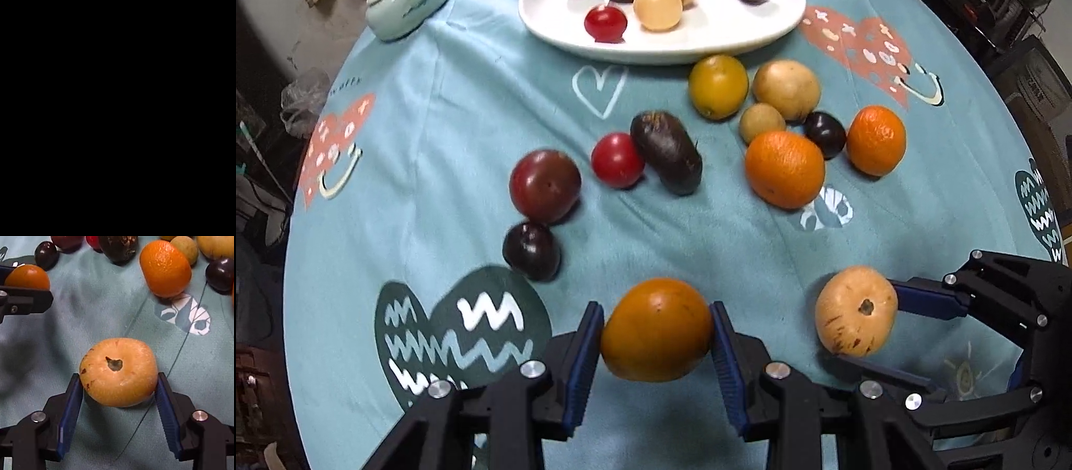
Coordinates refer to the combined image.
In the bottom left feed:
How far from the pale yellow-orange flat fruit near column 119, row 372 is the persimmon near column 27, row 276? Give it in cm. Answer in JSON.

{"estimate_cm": 9.8}

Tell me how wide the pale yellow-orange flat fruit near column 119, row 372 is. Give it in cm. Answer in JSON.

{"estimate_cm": 4.5}

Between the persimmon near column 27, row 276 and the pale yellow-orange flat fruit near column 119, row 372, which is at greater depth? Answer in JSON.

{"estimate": "persimmon"}

